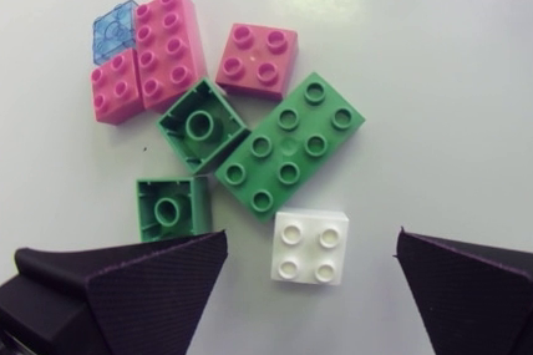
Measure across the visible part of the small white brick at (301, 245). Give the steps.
Actual span ≈ 3.1 cm
Endpoints: (273, 243), (345, 249)
Apparent span = √((345 − 273)² + (249 − 243)²) = 72 px
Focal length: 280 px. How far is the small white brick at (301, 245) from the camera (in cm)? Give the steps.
Distance from the camera = focal length × actual span / apparent span = 280 × 3.1 / 72 = 12.1 cm
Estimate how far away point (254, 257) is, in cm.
13.7
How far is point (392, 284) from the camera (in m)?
0.137
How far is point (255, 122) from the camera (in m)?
0.137
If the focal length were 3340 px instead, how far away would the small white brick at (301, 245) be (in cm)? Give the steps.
Distance from the camera = focal length × actual span / apparent span = 3340 × 3.1 / 72 = 143.8 cm
